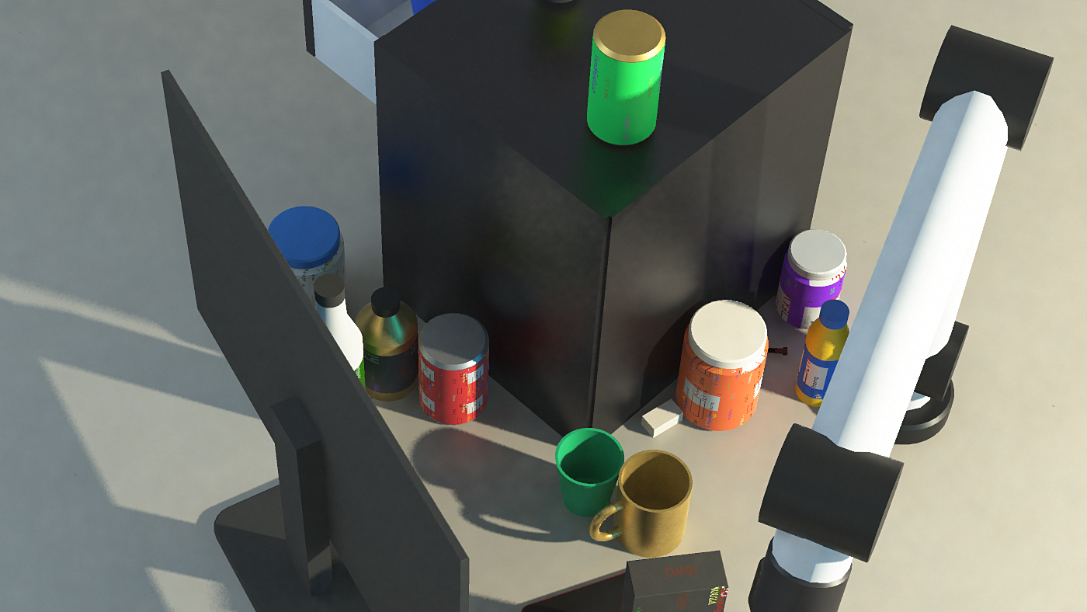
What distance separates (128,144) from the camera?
254.4 centimetres

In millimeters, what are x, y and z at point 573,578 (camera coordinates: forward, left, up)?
(2214, -31, -279)

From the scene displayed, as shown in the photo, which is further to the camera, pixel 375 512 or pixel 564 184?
pixel 564 184

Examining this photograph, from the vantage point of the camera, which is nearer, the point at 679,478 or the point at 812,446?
the point at 812,446

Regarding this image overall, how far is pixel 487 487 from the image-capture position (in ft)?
7.468

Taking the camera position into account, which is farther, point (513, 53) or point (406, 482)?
point (513, 53)

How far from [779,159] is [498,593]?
52.8cm

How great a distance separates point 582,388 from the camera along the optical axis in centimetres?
221.8

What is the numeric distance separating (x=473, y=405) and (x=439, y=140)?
0.317m

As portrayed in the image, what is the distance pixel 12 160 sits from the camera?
2.523 m

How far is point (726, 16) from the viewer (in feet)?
7.062

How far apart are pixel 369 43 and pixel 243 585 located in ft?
1.838

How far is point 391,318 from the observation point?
7.384 ft

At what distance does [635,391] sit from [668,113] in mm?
357

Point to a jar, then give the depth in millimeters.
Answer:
[810,276], 2338 millimeters

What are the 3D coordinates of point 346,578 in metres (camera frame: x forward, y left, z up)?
(2.193, 0.200, -0.276)

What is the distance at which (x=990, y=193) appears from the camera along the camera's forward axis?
200.5cm

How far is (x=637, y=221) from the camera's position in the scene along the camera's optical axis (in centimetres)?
203.8
